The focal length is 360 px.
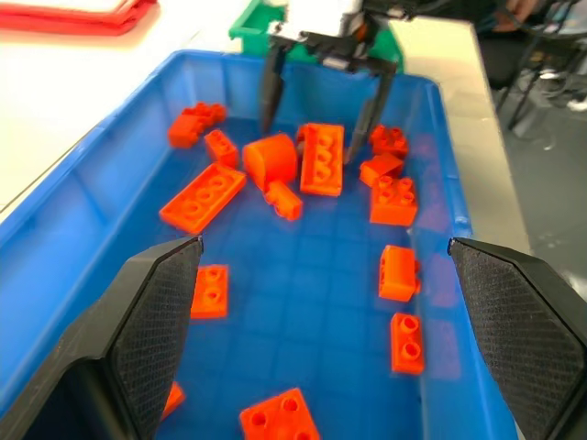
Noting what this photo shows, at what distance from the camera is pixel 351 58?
0.255 meters

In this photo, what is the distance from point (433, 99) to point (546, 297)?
24.7 centimetres

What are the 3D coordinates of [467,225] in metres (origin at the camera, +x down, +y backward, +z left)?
(0.001, -0.188, -0.092)

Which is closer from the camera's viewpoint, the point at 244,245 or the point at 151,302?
the point at 151,302

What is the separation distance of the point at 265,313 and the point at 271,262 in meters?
0.036

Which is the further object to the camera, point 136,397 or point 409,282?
point 409,282

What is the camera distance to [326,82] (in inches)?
12.10

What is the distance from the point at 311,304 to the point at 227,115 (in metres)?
0.209

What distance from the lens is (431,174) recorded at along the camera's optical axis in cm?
23.4

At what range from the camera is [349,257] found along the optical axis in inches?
9.27

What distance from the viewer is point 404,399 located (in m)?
0.180

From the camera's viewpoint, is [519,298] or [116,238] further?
[116,238]

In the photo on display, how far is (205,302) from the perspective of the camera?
19.8cm

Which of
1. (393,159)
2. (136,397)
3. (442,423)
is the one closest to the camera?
(136,397)

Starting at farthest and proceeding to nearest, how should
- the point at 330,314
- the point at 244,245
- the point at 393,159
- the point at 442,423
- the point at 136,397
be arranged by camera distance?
the point at 393,159 > the point at 244,245 > the point at 330,314 > the point at 442,423 > the point at 136,397

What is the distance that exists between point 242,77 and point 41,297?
0.230 m

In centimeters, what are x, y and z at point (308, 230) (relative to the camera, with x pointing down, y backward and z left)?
(0.5, -24.9, -1.1)

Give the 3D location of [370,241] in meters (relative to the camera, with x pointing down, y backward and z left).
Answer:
(0.012, -0.245, -0.053)

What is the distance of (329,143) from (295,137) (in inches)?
2.10

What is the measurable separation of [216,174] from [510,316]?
22.6 cm

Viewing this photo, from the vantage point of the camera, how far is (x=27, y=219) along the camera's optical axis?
173mm

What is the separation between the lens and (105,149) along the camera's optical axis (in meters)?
0.224

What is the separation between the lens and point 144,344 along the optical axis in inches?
2.57
